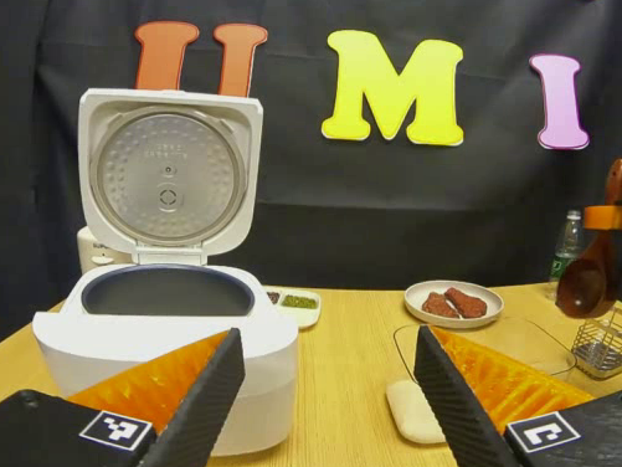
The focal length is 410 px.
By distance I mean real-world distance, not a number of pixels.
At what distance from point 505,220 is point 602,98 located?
1.721 feet

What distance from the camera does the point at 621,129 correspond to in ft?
2.86

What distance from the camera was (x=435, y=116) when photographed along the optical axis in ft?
2.88

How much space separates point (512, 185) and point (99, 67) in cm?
107.1

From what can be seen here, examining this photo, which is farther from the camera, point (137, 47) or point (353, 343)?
point (137, 47)

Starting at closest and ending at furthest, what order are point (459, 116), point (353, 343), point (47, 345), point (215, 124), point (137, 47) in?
point (47, 345), point (215, 124), point (353, 343), point (137, 47), point (459, 116)

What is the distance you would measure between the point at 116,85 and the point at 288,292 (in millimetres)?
650

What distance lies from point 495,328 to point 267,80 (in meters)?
0.76

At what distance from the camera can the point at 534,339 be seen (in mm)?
577

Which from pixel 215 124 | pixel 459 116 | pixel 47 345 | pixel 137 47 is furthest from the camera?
pixel 459 116

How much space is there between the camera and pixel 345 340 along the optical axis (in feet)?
1.99

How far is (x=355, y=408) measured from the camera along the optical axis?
0.43 m

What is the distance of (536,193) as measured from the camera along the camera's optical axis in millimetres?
914

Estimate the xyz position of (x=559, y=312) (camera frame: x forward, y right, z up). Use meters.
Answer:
(0.672, 0.484, -0.205)

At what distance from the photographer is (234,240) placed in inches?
19.93

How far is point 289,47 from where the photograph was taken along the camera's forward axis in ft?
2.69

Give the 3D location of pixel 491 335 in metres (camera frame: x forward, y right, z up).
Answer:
(0.610, 0.297, -0.212)

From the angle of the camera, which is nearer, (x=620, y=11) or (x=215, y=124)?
(x=215, y=124)

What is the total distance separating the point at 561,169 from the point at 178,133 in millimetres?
955

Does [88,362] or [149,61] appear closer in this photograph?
[88,362]

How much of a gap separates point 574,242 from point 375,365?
52.2cm

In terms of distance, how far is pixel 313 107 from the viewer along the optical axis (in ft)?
2.81

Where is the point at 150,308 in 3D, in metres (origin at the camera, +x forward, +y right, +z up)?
(0.439, -0.189, -0.108)
